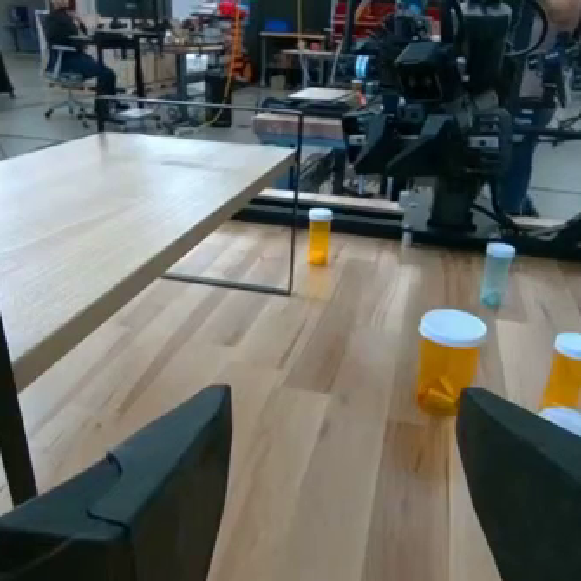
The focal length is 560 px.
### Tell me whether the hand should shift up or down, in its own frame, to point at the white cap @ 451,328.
Move down.

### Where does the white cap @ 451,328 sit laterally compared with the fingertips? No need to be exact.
Looks like 4 inches to the right.

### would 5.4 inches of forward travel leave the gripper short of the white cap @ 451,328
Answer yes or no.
yes

